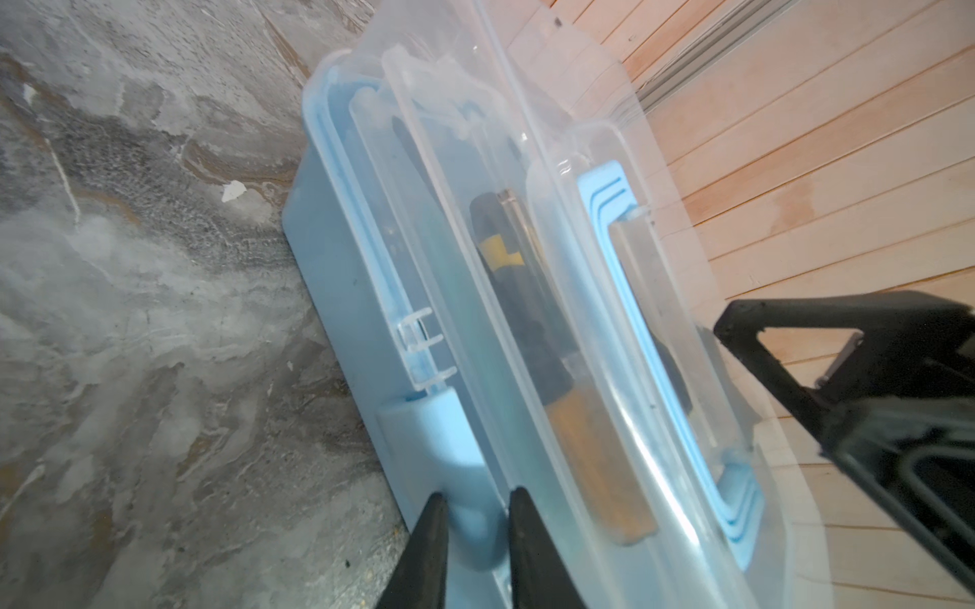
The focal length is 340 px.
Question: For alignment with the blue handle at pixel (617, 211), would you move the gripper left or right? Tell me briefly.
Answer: Easy: right.

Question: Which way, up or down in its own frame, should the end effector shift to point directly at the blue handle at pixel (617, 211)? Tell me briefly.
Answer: The gripper should go up.

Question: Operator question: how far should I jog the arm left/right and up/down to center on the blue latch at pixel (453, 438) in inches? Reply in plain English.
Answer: 0.2 inches left and 0.5 inches up to line up with the blue latch at pixel (453, 438).

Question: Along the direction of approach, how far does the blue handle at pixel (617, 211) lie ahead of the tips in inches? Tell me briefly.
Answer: About 1.9 inches along the axis.

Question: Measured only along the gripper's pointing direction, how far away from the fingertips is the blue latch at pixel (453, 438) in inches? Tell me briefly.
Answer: That'd be 0.5 inches.

